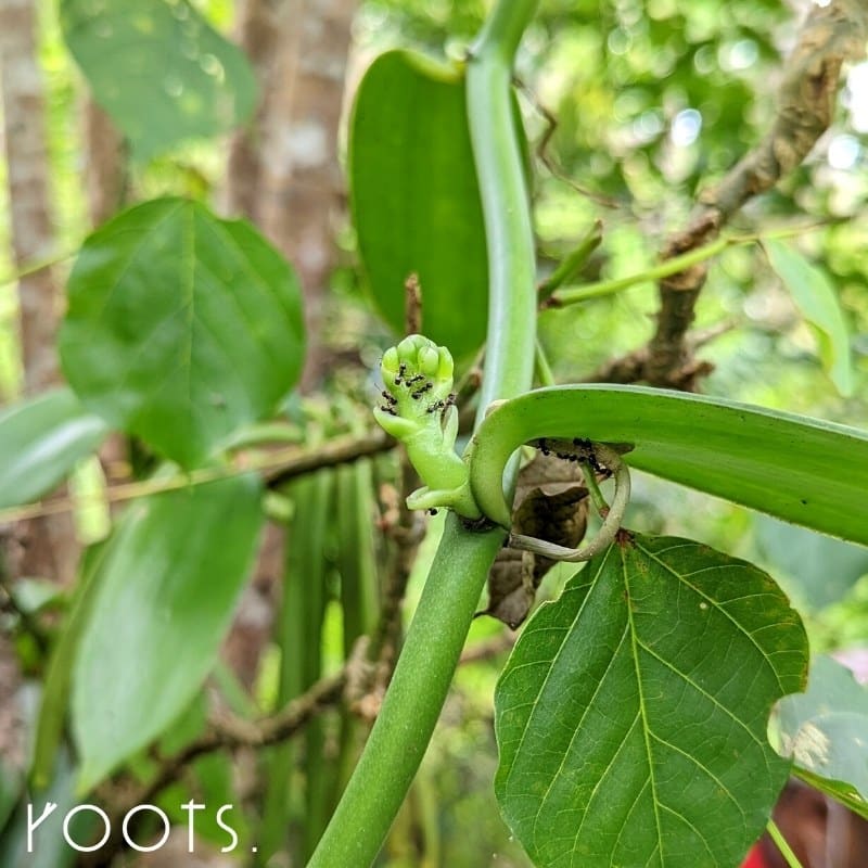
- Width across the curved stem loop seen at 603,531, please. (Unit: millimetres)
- Something like 22 mm.
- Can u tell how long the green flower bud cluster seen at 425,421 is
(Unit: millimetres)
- I'd say 32 mm.
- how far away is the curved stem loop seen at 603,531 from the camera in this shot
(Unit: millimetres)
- Roughly 261 mm.
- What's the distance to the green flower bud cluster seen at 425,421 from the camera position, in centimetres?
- Maybe 25.3 cm.
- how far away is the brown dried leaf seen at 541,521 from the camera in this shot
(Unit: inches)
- Estimated at 11.3 in.
